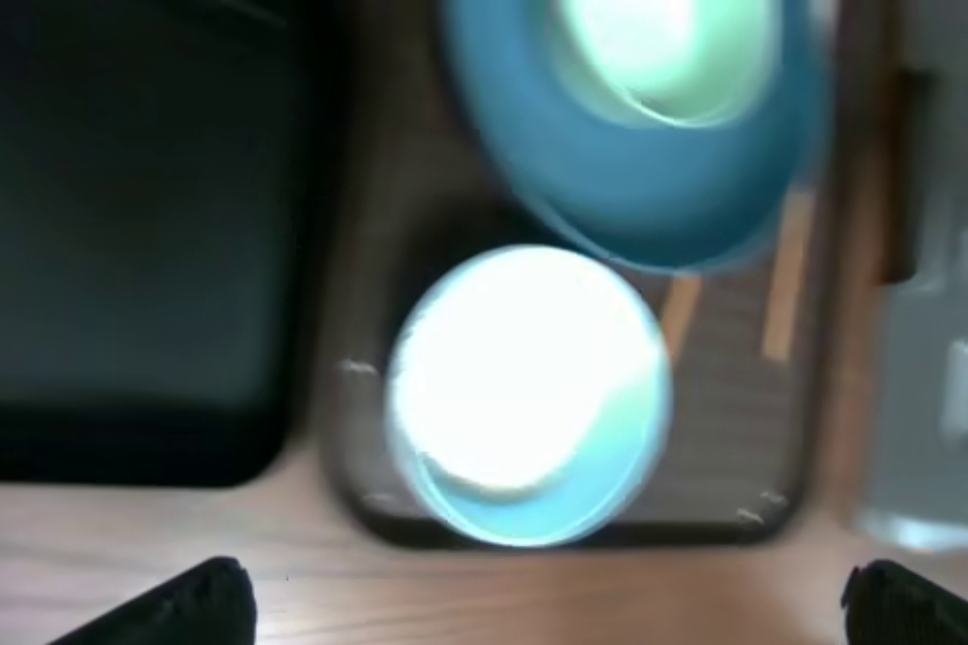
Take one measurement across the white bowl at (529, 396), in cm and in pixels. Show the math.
Real span ≈ 12.0 cm
Edges: (504, 546), (553, 249)
Span in the image = sqrt((553 - 504)^2 + (546 - 249)^2) = 301 px
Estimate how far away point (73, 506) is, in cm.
22.5
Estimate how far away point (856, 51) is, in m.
0.415
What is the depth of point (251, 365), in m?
0.251
